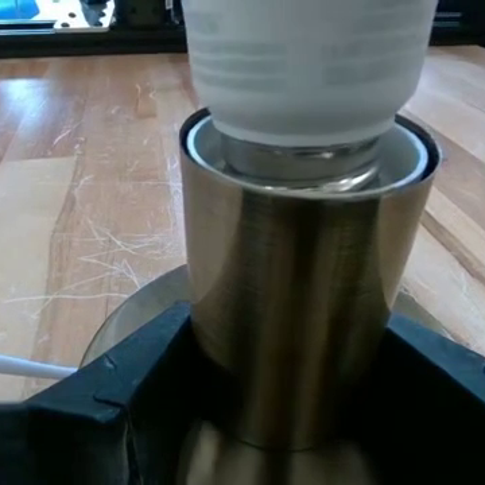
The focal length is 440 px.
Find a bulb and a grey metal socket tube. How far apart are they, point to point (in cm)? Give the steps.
Bulb: at (307, 65), depth ≈ 5.3 cm
Grey metal socket tube: at (298, 251), depth ≈ 6.5 cm
Gap across the image ≈ 2.3 cm
Depth gap = 6.5 − 5.3 = 1.2 cm
Total distance = √(gap across the image² + depth gap²) = √(2.3² + 1.2²) = 2.6 cm
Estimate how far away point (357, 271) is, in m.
0.07
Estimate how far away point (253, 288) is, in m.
0.07
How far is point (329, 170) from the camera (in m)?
0.06
